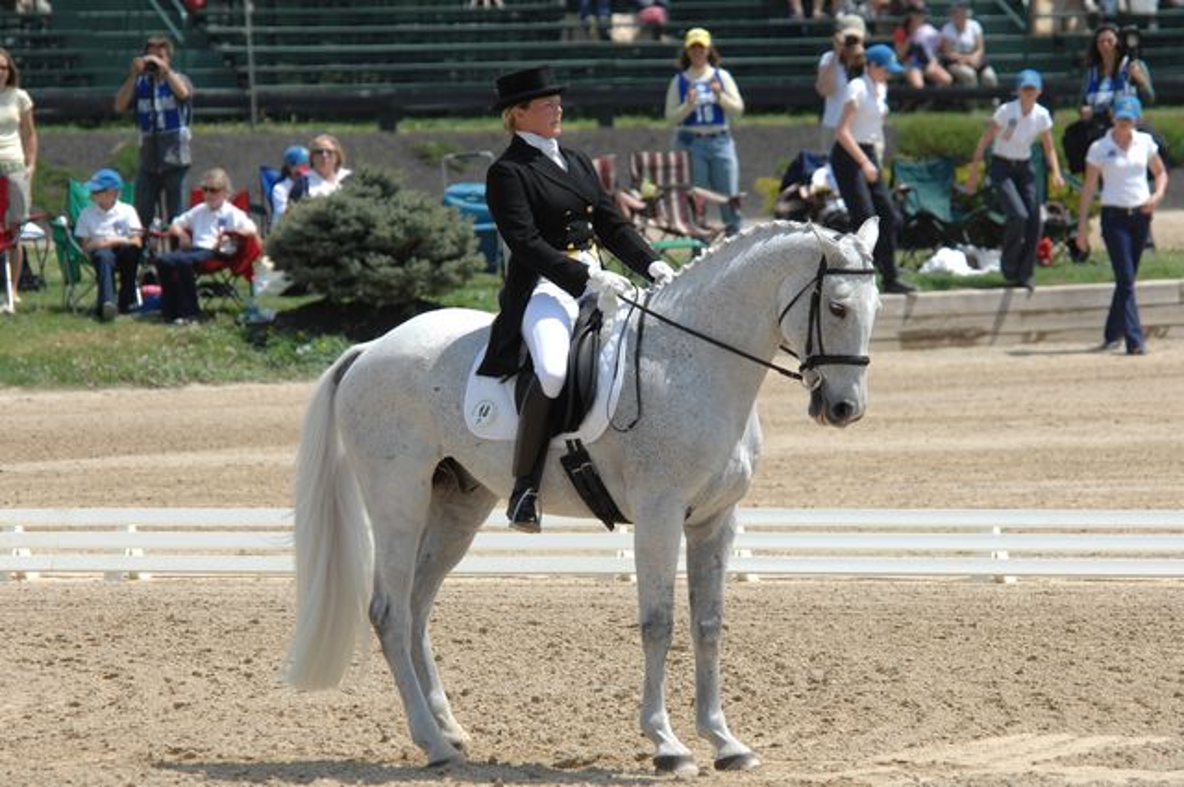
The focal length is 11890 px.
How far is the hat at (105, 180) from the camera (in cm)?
7760.0
